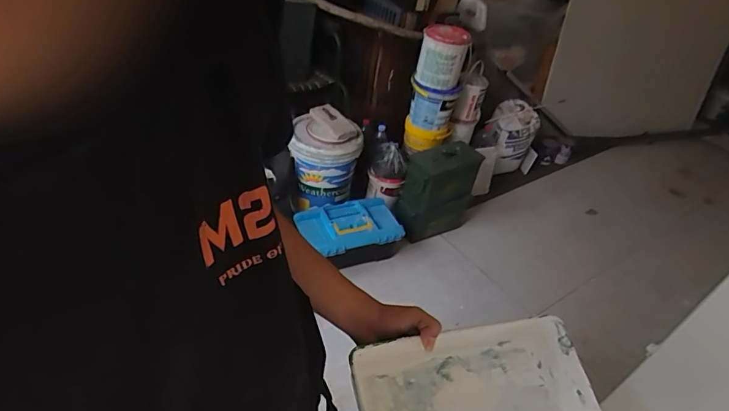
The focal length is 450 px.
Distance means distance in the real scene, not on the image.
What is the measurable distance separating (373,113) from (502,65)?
0.808 metres

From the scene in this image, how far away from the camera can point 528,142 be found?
7.868ft

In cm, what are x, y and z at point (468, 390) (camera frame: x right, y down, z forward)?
(13.1, 23.3, 56.2)

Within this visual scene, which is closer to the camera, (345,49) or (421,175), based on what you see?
(421,175)

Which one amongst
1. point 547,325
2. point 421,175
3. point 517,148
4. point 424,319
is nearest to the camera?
point 424,319

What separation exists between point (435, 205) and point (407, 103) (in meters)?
0.468

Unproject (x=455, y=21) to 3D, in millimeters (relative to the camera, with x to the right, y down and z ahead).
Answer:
(428, -869, 2144)

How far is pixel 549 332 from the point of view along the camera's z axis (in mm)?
575

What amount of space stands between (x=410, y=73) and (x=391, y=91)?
128 mm

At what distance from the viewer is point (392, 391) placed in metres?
0.549

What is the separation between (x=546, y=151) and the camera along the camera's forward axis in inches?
103.20

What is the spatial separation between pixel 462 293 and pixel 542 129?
125.7 centimetres

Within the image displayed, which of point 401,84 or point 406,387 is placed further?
point 401,84

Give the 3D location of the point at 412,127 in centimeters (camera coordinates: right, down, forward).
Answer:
(20.9, -34.0, 196.6)

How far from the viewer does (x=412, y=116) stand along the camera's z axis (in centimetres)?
193.6

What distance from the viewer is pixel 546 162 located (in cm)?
259.0

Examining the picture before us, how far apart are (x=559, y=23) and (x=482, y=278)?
1.578 metres

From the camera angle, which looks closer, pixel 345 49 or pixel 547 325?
pixel 547 325

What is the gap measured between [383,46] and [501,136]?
79.5cm

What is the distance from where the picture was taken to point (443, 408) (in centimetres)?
54.2

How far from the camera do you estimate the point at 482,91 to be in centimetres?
198.6

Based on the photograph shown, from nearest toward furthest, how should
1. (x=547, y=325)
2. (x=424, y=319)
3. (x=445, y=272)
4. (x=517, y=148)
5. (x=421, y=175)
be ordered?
(x=424, y=319) → (x=547, y=325) → (x=421, y=175) → (x=445, y=272) → (x=517, y=148)

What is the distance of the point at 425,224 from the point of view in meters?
1.972
